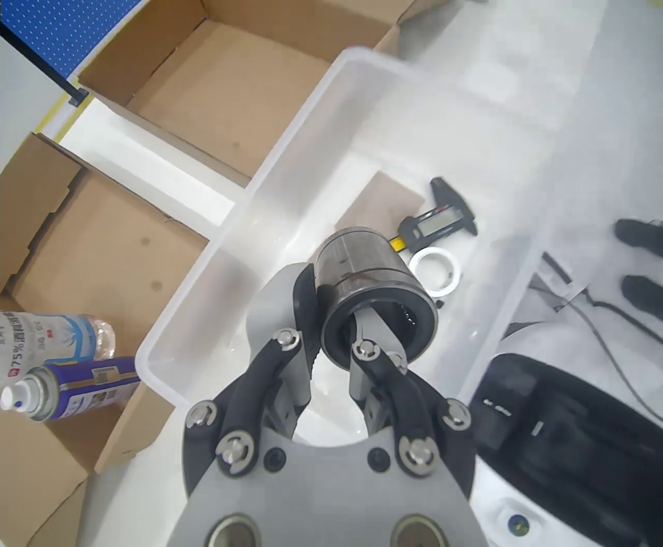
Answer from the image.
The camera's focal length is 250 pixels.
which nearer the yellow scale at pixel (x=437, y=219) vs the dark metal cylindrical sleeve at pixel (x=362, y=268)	the dark metal cylindrical sleeve
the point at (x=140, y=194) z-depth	30 cm
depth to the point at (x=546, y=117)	27 cm
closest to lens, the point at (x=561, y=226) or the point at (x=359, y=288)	the point at (x=359, y=288)
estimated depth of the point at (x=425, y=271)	25 cm
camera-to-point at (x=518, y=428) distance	61 cm
